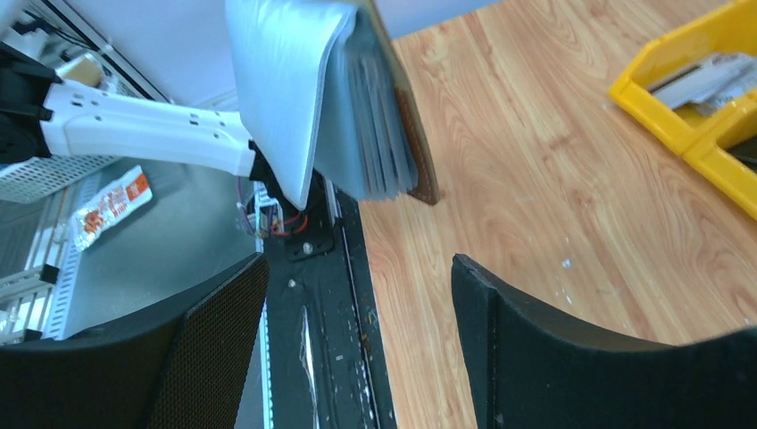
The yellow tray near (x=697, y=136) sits 44 cm from the gripper's fingertips.
